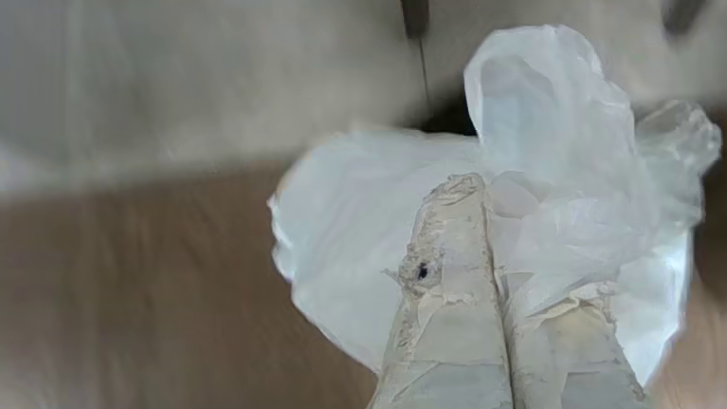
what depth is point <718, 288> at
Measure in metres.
0.710
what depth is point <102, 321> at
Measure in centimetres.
84.6
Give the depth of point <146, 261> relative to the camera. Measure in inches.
33.7
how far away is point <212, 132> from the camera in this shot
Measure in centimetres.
88.9
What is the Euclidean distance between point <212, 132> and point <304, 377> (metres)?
0.360
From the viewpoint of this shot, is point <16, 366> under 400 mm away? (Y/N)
N
